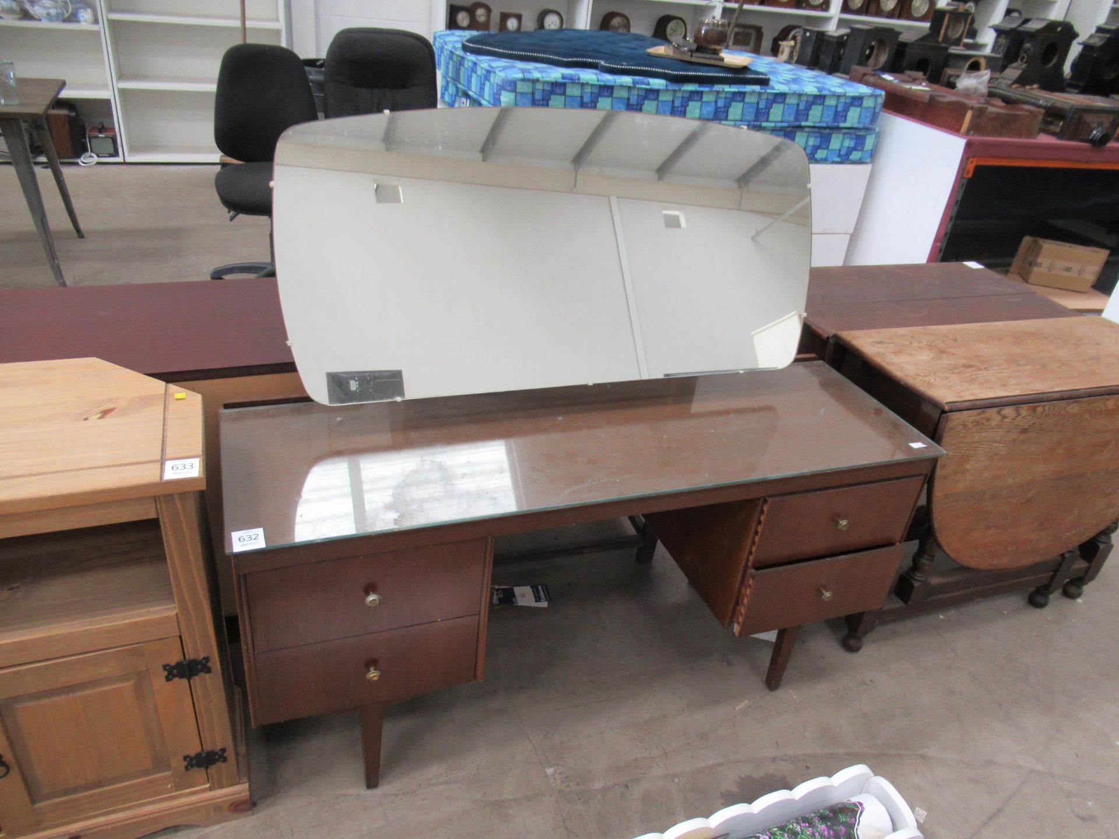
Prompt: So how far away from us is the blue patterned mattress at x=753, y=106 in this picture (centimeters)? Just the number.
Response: 338.5

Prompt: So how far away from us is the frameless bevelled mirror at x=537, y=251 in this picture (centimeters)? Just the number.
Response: 191.6

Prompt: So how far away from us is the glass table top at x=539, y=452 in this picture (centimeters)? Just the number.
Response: 181.0

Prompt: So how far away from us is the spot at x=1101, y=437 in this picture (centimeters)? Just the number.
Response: 226.9

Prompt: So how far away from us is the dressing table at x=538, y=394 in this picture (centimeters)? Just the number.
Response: 198.2

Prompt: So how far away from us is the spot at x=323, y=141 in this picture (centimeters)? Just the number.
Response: 172.3

